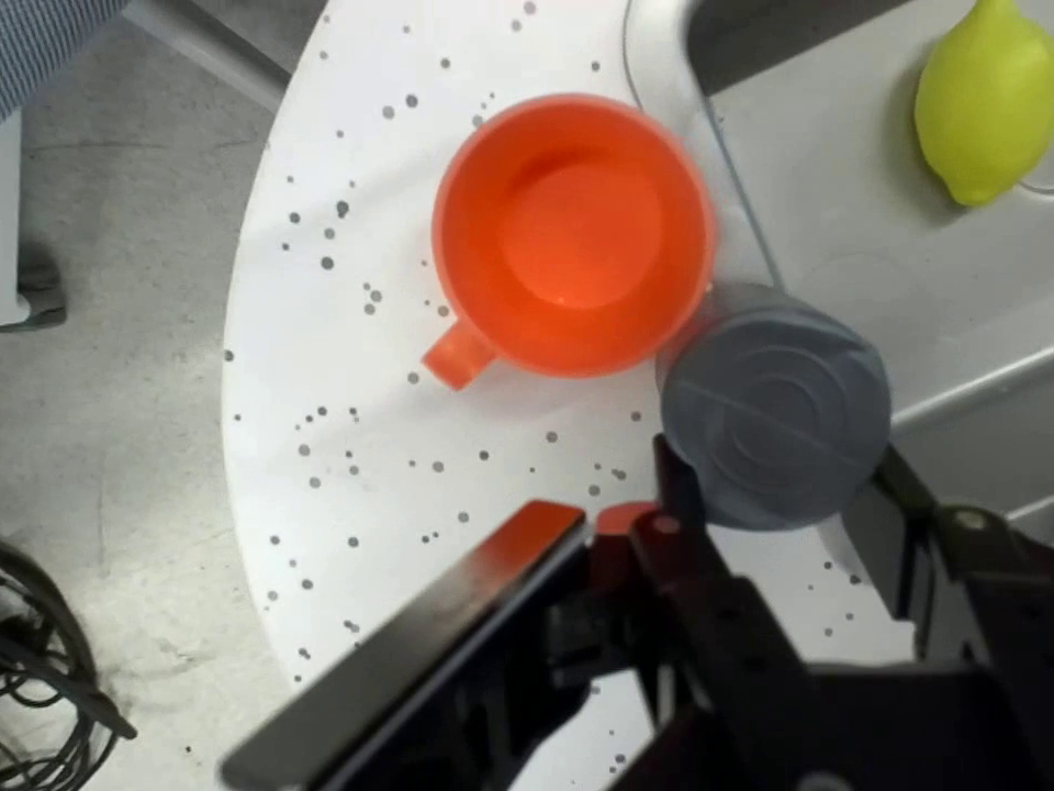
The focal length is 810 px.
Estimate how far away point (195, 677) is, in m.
0.86
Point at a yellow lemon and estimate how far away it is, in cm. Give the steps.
Position in the image: (986, 106)
Endpoints: (932, 50), (1042, 157)
Size in the image = √((1042 - 932)² + (157 - 50)²) = 153 px
Physical size ≈ 4.5 cm
Distance = focal length · physical size / size in the image = 810 · 4.5 / 153 = 23.8 cm
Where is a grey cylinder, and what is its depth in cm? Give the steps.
Position in the image: (783, 401)
Endpoints: (675, 352), (863, 483)
Size in the image = √((863 - 675)² + (483 - 352)²) = 229 px
Physical size ≈ 4.2 cm
Distance = focal length · physical size / size in the image = 810 · 4.2 / 229 = 14.9 cm
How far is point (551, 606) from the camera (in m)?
0.11
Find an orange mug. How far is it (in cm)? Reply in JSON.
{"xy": [572, 237], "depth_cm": 19.9}
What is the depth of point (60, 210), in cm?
73.7
